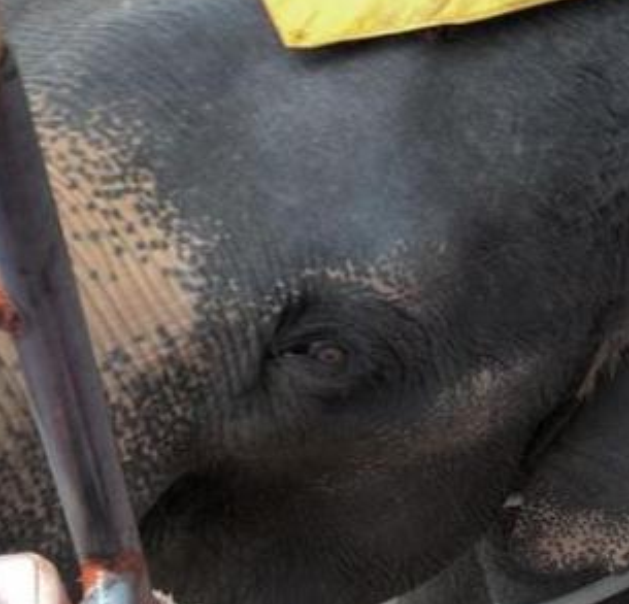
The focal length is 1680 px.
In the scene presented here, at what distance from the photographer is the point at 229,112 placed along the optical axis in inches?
47.1

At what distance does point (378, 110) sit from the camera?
1.20m

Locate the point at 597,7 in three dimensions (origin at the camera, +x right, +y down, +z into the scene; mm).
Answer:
(211, -220, 1256)

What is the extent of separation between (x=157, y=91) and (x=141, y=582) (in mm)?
598

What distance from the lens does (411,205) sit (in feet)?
3.88

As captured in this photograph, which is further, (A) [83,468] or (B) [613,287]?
(B) [613,287]

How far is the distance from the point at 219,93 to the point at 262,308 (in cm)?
16

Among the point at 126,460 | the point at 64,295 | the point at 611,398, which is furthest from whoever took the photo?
the point at 611,398

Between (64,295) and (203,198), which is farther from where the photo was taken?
(203,198)

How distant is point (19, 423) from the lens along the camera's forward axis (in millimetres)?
1032

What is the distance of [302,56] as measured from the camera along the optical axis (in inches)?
48.0

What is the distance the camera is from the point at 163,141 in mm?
1180

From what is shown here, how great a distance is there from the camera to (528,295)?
1251mm

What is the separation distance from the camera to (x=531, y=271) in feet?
4.08

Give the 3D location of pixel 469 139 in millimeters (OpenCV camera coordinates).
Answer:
(112, -118, 1215)

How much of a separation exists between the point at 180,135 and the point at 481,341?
269 millimetres

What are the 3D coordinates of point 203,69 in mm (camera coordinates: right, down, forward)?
(-81, -169, 1216)

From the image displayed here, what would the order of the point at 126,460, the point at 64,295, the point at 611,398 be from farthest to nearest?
1. the point at 611,398
2. the point at 126,460
3. the point at 64,295

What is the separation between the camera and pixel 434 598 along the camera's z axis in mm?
2283

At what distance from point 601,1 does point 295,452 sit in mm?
406

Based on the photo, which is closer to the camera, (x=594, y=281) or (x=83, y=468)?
(x=83, y=468)

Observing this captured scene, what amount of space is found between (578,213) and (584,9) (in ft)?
0.50

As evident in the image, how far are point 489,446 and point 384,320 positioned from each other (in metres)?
0.19
